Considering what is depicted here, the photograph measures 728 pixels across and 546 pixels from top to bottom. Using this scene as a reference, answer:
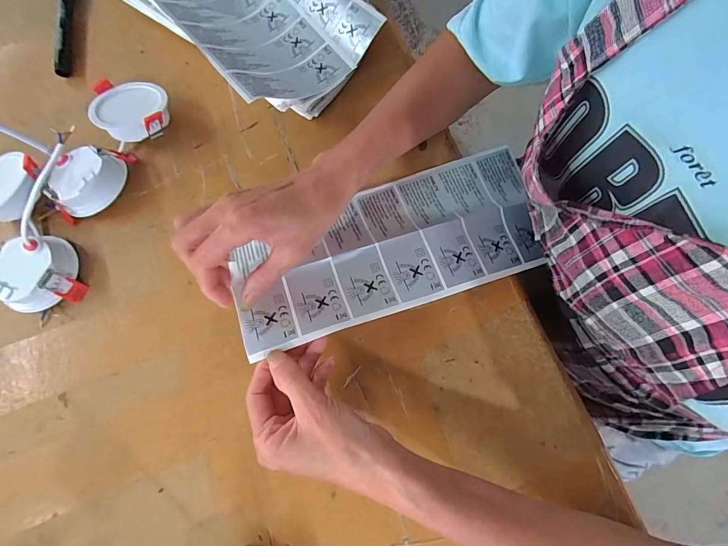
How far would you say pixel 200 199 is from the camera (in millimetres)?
365

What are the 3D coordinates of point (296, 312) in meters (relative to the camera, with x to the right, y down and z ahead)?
(-0.054, 0.031, 0.291)

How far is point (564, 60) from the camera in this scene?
23.3 centimetres

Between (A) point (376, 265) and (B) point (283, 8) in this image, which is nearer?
(A) point (376, 265)

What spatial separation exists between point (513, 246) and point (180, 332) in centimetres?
32.1

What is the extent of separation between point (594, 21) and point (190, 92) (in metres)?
0.38

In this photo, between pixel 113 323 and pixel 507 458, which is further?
pixel 113 323

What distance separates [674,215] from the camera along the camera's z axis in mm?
202

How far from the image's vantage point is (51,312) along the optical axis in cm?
34.1

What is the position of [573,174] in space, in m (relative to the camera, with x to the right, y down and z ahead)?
(0.146, -0.069, 0.249)

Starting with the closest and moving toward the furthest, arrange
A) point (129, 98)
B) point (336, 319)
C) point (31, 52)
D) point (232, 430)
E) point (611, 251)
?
point (611, 251)
point (336, 319)
point (232, 430)
point (129, 98)
point (31, 52)

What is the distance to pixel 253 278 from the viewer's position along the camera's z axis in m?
0.27

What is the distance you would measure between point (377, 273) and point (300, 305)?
0.07m

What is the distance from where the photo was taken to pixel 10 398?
12.94 inches

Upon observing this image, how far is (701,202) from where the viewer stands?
19.1cm

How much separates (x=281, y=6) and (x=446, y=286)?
0.34m

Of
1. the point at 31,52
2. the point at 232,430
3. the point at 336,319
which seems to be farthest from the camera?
the point at 31,52

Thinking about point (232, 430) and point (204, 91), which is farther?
point (204, 91)

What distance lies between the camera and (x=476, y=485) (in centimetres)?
25.5

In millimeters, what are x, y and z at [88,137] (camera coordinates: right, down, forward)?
(-303, -150, 395)

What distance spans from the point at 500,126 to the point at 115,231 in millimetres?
781

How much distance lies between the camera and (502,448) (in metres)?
0.31

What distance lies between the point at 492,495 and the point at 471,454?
0.06 metres
